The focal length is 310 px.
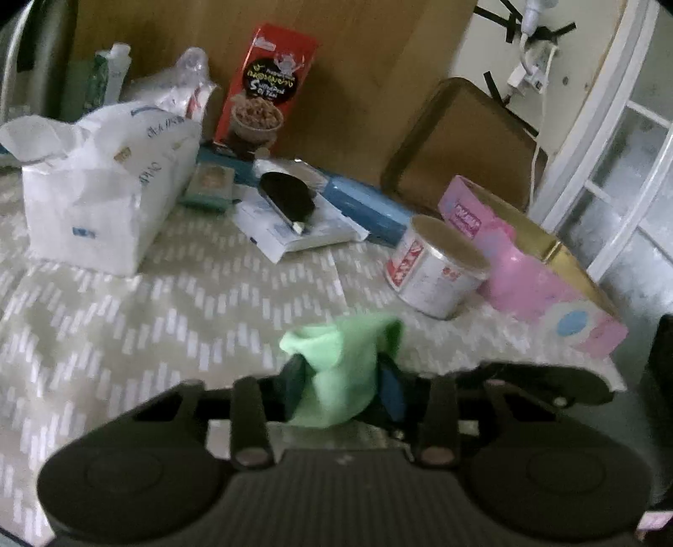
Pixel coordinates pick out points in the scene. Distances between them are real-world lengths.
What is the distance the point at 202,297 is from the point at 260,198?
15.3 centimetres

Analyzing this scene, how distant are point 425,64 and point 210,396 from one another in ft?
1.84

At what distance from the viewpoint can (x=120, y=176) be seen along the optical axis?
0.396 feet

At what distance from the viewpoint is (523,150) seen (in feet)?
1.78

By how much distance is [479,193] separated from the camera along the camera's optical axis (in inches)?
20.96

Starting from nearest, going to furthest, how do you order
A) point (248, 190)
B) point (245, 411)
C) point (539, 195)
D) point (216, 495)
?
point (216, 495), point (245, 411), point (248, 190), point (539, 195)

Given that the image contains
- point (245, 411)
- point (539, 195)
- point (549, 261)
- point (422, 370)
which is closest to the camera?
point (245, 411)

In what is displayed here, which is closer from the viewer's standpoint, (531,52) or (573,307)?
(573,307)

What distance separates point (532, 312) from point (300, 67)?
0.40 metres

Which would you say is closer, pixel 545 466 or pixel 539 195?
pixel 545 466

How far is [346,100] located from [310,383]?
47.0 cm

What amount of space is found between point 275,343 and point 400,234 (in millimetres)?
189

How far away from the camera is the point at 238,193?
0.931ft

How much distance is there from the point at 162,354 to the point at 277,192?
0.561 feet

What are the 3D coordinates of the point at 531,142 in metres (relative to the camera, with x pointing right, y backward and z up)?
(0.410, -0.546, 0.320)

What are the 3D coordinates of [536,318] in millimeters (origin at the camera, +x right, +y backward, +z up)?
(228, -322, -36)

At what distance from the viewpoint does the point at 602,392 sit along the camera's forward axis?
0.12m

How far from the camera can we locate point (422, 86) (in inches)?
17.65

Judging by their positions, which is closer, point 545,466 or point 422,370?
point 545,466

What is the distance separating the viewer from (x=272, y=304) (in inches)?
7.48

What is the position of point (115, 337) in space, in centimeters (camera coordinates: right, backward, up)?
(-11.3, -12.2, -2.4)

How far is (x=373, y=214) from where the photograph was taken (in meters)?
0.31

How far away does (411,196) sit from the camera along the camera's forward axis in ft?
1.79
